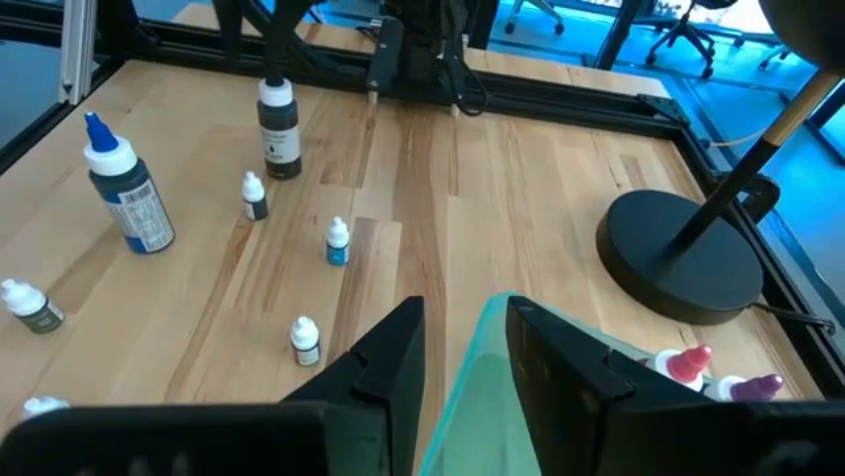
> Is the white cap at (24,299) inside 200 millimeters of the manipulator's finger tips?
No
> How far forward until the jaws are level with the small white bottle at (304,331)? (in mm) Just the number.
148
> Should the jaws be shifted right to match up with the small white bottle at (304,331)?
No
> In the tool frame, what's the up-or-down component of the offset to the small white bottle at (304,331) from the tool axis? (in mm) Just the number. Count down as positive.
100
